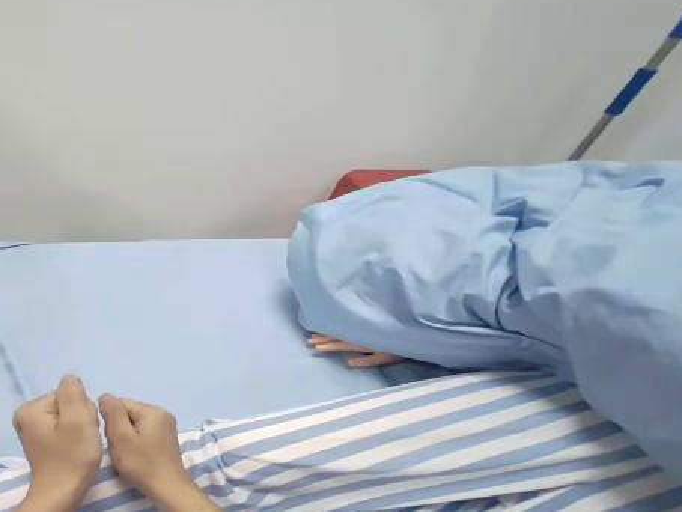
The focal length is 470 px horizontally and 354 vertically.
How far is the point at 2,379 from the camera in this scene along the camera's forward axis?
0.452 meters

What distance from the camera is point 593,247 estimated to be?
1.593ft

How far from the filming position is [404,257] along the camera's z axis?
56.3 cm

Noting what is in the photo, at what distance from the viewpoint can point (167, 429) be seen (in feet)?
1.072

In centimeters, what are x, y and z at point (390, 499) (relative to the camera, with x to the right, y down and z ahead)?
(5.4, 30.4, 43.4)

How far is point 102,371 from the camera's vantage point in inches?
20.17

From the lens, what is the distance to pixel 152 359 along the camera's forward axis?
0.560 m

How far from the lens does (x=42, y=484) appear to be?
0.227m

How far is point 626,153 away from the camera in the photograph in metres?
1.581

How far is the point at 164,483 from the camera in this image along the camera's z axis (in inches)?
11.33
